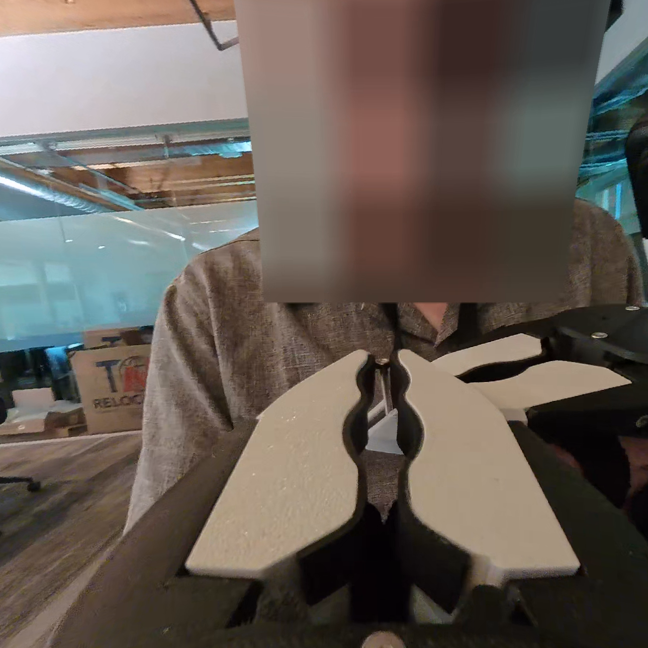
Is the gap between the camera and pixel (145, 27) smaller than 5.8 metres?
Yep.
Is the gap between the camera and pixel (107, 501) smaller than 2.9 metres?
Yep.
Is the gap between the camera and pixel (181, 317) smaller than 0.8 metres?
Yep.
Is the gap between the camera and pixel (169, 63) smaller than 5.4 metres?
Yep.
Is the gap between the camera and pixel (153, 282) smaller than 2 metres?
Nope.
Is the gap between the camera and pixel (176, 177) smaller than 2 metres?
Nope.
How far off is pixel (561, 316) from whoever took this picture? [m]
0.18
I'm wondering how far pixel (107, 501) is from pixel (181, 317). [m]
2.43
